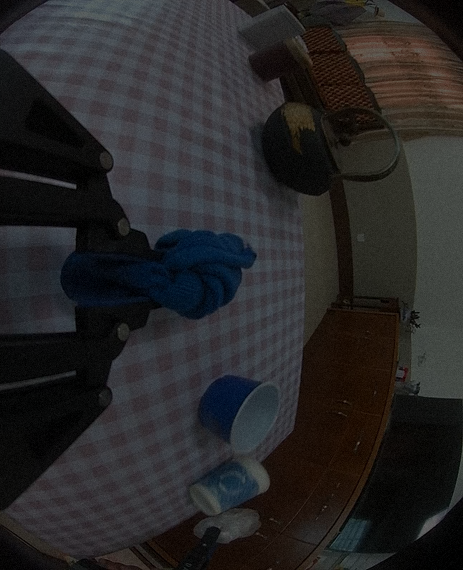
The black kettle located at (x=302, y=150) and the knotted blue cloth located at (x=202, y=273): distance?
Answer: 21.3 cm.
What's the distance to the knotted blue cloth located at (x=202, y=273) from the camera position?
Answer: 10.4 cm.
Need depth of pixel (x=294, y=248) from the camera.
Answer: 32.9 cm.
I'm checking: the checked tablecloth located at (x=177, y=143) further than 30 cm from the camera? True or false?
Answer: False.
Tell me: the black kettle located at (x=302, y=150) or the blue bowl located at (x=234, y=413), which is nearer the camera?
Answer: The blue bowl.
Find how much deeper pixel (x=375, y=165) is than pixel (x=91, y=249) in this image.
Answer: 152.4 cm.
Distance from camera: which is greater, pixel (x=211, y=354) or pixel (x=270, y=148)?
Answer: Pixel (x=270, y=148).
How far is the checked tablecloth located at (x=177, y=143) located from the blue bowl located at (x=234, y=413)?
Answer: 24.0 cm.
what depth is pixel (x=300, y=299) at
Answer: 35.0 cm.
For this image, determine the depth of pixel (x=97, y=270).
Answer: 8.5 cm.
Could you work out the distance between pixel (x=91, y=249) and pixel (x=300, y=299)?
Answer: 34.0 cm.
